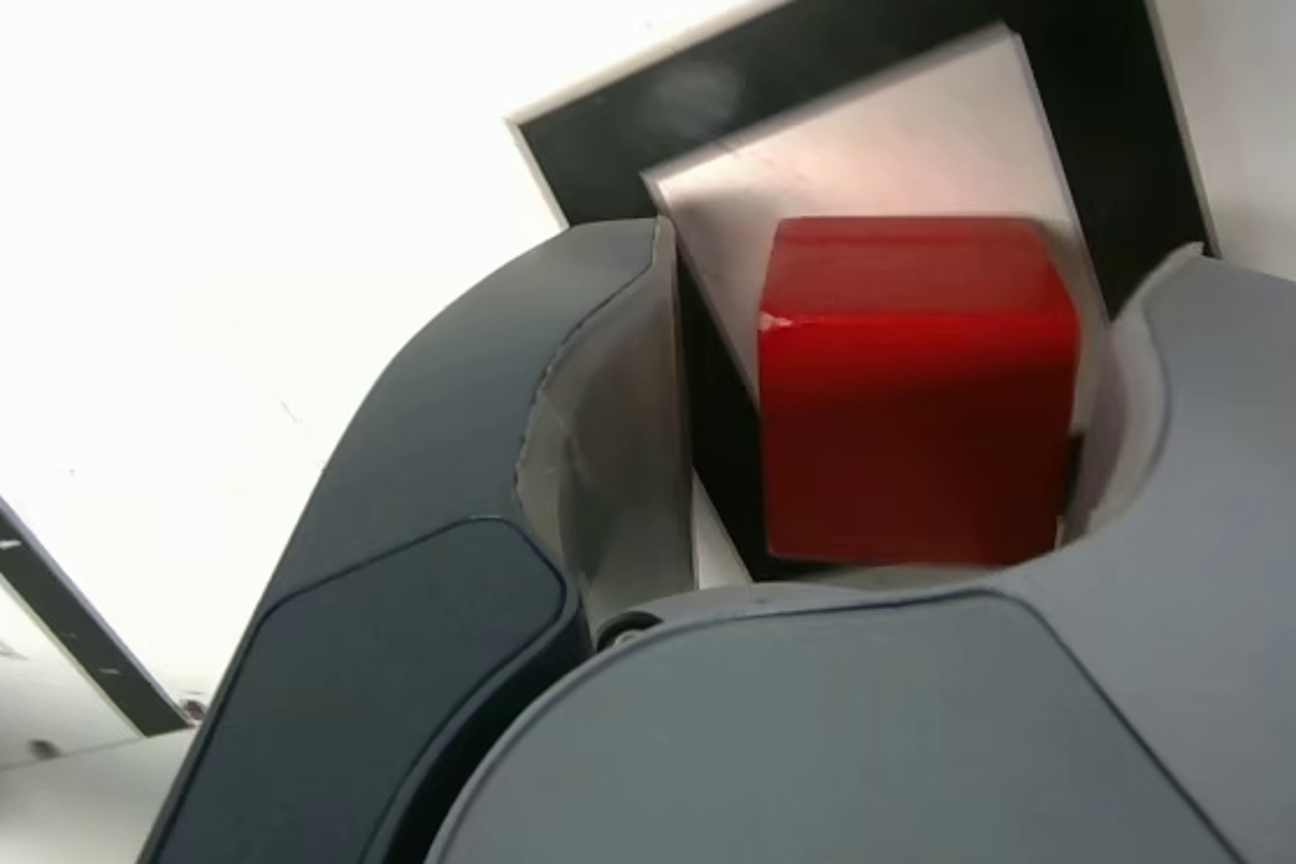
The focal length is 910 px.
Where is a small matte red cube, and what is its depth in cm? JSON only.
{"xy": [916, 335], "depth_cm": 11.5}
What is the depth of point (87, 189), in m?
0.18
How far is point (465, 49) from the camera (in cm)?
15.1
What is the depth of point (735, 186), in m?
0.15
